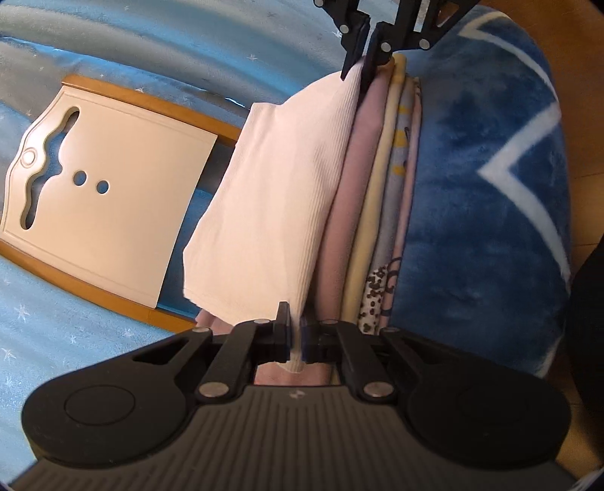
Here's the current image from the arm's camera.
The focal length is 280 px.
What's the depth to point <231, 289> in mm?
Roughly 215 mm from the viewpoint.
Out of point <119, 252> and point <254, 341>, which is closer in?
Looks like point <254, 341>.
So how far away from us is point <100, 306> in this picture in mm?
About 394 mm.
